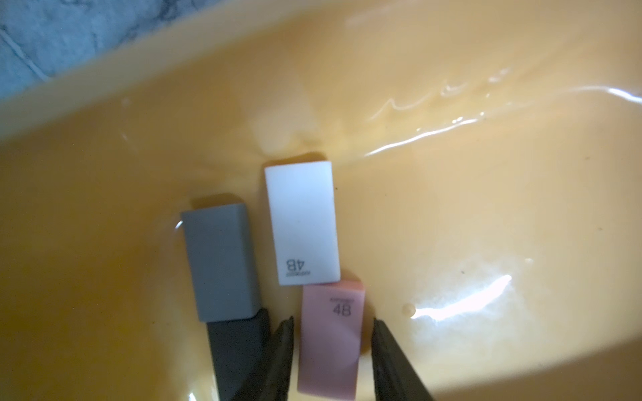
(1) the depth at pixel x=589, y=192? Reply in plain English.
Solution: It's 85 millimeters away.
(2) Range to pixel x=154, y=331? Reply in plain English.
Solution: Around 103 millimeters.
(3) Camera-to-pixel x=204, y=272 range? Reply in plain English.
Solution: Approximately 91 millimeters.
